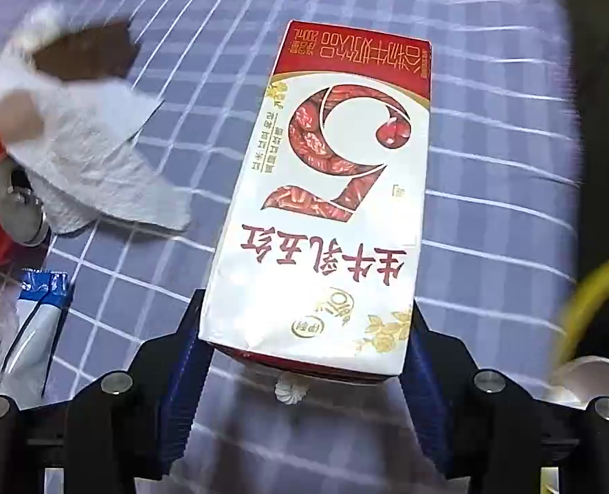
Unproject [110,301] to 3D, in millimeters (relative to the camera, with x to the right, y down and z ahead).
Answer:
(-97, 29, 196)

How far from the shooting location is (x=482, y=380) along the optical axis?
0.079 metres

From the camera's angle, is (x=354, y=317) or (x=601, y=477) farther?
(x=354, y=317)

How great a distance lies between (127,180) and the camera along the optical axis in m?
0.186

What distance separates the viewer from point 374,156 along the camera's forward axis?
0.346ft

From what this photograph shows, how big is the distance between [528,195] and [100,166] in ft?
0.691

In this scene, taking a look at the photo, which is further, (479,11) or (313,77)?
(479,11)

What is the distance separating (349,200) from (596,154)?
2.380 feet

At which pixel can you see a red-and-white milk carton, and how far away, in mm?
[335, 198], 102 mm

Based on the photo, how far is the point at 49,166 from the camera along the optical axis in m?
0.185

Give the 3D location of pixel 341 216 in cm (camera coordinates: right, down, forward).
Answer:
(0.9, -0.7, 10.1)

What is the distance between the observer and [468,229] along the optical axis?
0.625 ft

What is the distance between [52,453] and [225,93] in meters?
0.221

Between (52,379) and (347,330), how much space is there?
17.2 cm

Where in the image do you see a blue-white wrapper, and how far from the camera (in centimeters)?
(40, 317), 18.4 centimeters

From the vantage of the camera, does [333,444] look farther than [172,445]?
Yes

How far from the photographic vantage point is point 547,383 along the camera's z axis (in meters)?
0.160

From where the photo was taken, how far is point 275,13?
0.267 metres

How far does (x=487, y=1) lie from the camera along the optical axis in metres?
0.241
